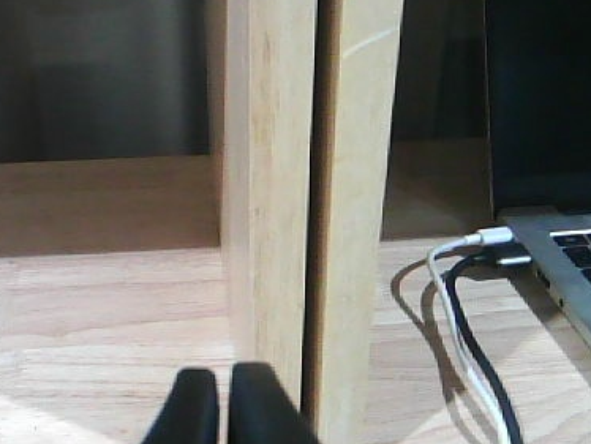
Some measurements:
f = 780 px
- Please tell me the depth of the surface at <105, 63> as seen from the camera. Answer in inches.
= 23.2
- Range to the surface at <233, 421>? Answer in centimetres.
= 9.8
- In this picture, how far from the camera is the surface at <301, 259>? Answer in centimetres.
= 23.8
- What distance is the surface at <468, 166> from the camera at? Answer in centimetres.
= 53.9
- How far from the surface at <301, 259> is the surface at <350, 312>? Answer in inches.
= 1.1
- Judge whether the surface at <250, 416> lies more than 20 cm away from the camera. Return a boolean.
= false
